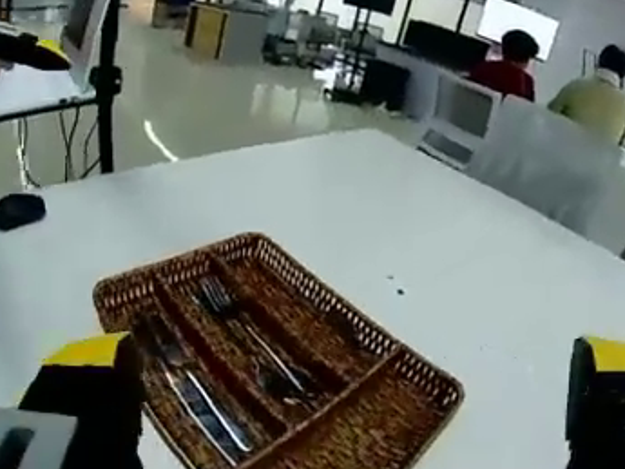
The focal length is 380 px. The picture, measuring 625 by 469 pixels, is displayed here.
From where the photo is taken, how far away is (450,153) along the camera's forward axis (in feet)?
6.99

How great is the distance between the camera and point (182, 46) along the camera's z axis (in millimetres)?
5442

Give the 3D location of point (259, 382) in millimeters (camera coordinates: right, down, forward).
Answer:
(-59, 163, 392)

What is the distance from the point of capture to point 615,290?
0.65 meters

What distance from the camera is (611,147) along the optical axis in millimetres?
841

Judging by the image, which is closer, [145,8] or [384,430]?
[384,430]

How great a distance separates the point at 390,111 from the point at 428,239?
4.21 m

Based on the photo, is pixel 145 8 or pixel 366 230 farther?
pixel 145 8

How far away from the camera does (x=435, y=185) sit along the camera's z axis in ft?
3.02

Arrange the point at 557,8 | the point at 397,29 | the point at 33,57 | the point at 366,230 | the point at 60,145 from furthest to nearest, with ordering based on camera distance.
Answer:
1. the point at 397,29
2. the point at 557,8
3. the point at 60,145
4. the point at 366,230
5. the point at 33,57

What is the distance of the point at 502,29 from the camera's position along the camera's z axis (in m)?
2.37

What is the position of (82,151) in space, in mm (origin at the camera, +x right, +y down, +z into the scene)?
(-1653, -515, 2318)

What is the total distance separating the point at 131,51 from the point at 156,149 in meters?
3.32

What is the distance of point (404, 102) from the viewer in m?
4.43

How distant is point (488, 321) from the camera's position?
53.8 cm

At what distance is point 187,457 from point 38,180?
225.5cm

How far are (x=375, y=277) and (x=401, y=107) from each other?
171.38 inches
